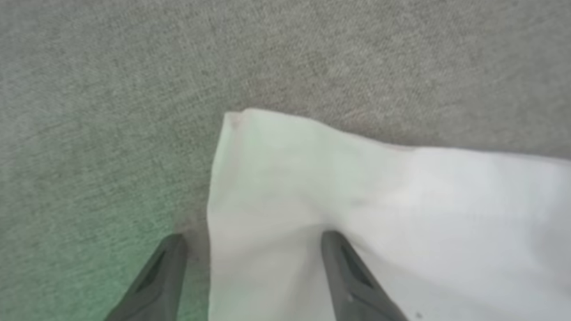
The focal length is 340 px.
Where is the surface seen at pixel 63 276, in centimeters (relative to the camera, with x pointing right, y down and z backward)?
(-7.6, 4.0, -11.0)

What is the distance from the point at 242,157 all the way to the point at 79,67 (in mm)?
68

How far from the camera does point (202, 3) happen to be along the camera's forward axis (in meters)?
0.123

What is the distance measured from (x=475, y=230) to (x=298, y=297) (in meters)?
0.058

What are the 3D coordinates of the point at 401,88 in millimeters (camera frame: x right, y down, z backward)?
(39, -24, -120)

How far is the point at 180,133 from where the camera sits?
0.383 ft

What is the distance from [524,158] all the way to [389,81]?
50mm

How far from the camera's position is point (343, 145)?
0.367ft

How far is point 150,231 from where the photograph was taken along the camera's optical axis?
0.112m

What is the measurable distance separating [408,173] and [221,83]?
0.069 meters

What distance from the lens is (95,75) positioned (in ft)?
0.390

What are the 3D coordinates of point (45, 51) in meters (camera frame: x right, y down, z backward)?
(-0.087, -0.040, -0.120)

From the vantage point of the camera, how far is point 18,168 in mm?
114

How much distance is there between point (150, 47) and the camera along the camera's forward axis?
0.396 ft

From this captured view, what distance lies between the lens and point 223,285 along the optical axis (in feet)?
0.352

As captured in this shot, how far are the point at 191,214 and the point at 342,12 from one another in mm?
87

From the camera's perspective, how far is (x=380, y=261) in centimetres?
10.7

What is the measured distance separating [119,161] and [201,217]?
0.115ft
